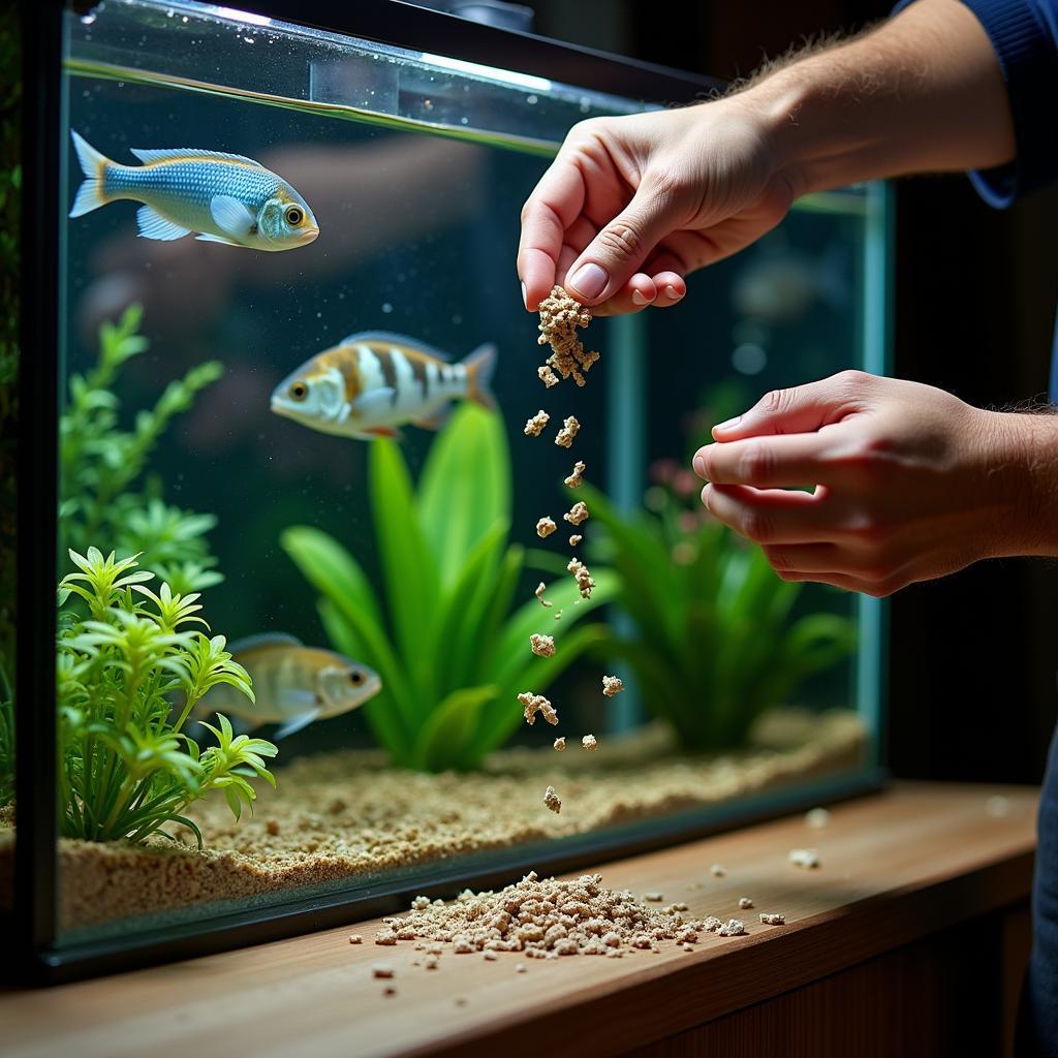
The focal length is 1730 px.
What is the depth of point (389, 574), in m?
0.978
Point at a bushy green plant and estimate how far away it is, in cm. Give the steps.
Location: (443, 599)
Edges: (456, 411), (463, 767)
Span in the image = sqrt((463 - 456)^2 + (767 - 411)^2) = 356 px
Actual span ≈ 20.0 cm
Distance = focal length * actual span / span in the image = 1730 * 20.0 / 356 = 97.2 cm
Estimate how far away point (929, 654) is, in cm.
108.2
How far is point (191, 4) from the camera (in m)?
0.663
